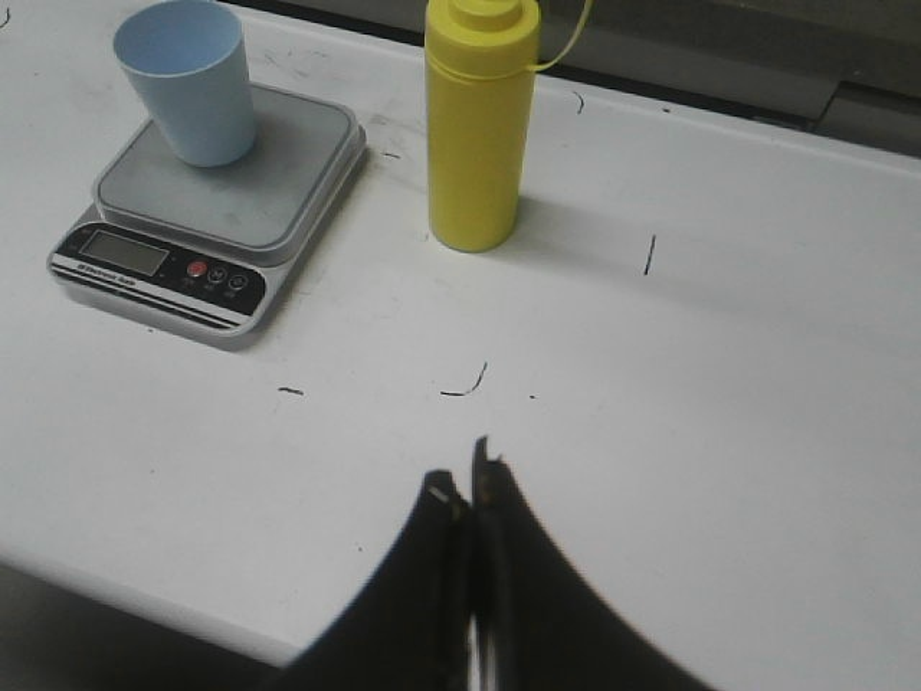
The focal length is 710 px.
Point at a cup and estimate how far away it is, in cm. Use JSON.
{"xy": [180, 51], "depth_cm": 45.6}
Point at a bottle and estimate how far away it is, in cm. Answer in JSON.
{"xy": [481, 42], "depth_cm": 36.3}
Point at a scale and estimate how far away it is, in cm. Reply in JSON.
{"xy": [187, 251], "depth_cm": 46.2}
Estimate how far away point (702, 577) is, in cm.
38.1
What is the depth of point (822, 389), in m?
0.447
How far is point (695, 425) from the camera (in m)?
0.431
